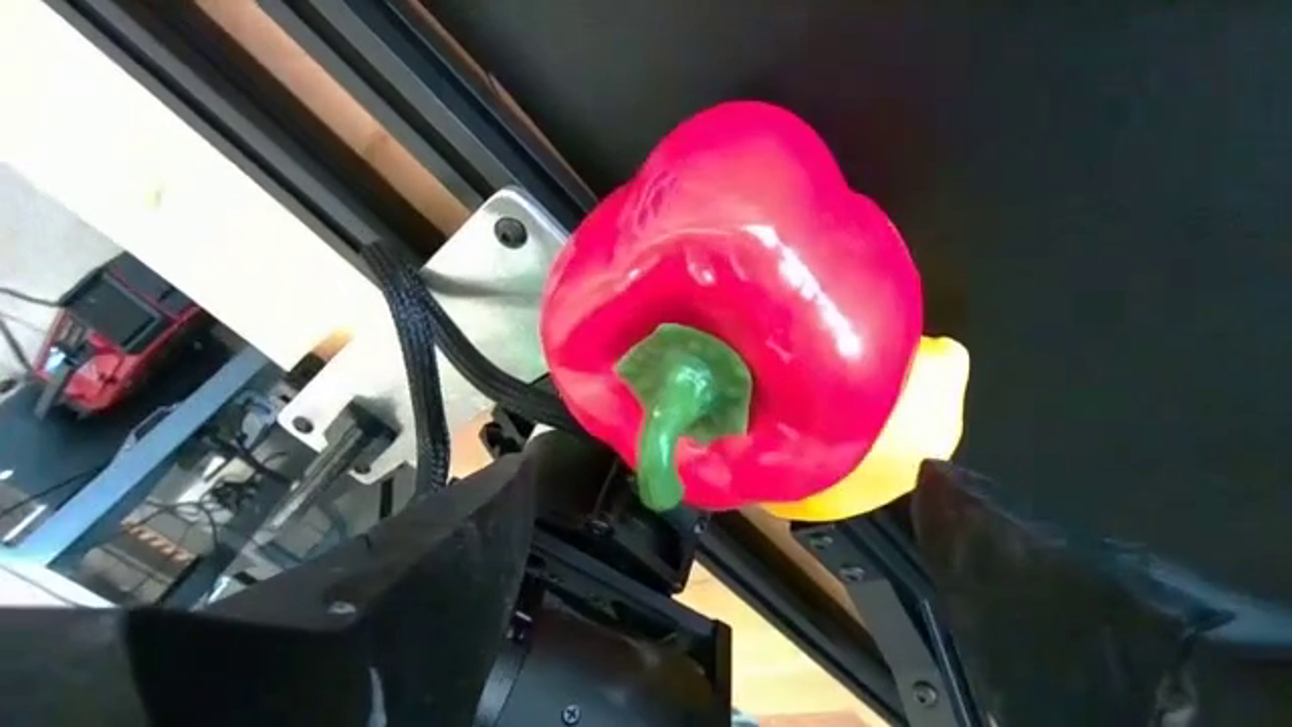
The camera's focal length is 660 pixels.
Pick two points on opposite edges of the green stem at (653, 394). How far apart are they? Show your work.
Actual size ≈ 2.4 cm
Opposite edges: (618, 362), (708, 444)
Apparent size = √((708 - 618)² + (444 - 362)²) = 122 px
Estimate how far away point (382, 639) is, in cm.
6.2
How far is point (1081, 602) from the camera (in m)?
0.066
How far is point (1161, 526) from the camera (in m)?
0.219
